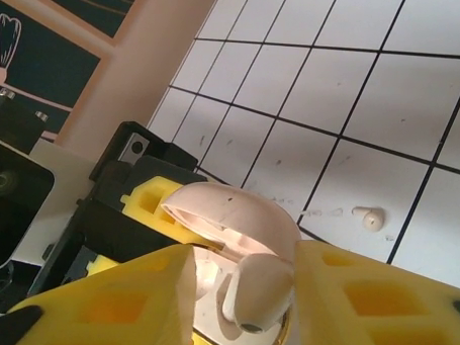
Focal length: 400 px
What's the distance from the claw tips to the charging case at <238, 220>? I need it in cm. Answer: 1.5
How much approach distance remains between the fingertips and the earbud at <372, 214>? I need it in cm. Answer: 19.6
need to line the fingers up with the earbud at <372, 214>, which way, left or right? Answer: right
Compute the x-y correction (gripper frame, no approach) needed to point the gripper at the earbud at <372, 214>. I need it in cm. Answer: 11.4 right, 15.2 down
